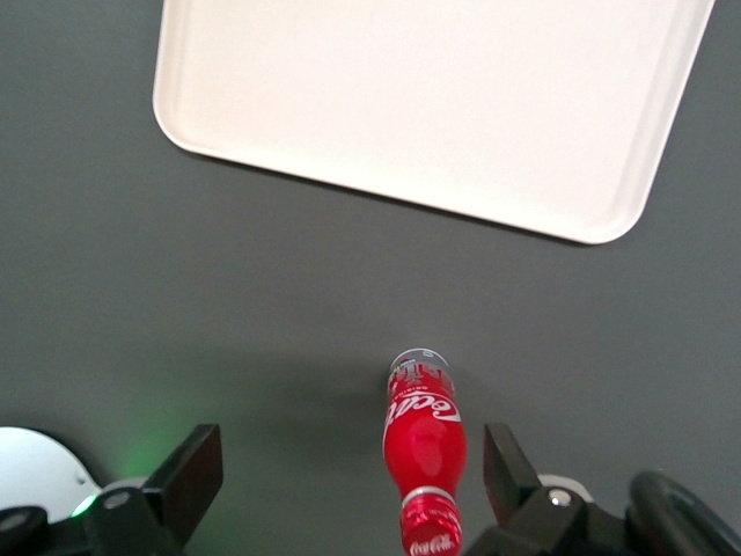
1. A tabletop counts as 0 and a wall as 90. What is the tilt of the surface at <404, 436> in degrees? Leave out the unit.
69
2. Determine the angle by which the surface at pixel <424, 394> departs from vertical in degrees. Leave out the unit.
1
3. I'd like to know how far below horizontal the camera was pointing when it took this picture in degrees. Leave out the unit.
78
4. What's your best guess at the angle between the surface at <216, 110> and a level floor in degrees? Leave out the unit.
0
